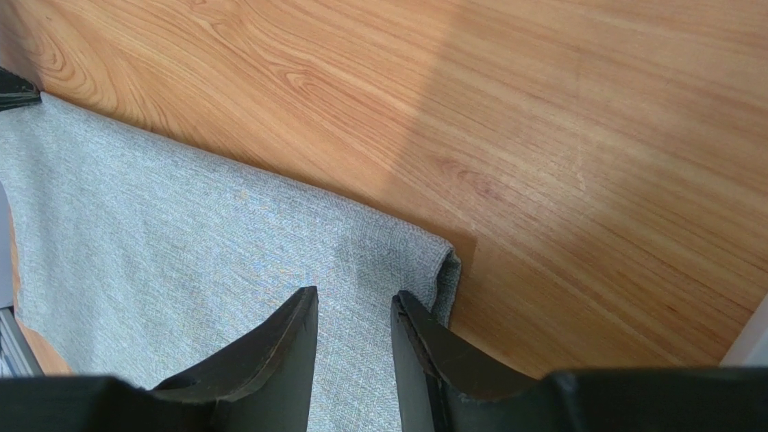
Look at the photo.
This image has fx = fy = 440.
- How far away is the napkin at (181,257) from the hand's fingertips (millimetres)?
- It measures 130 millimetres.
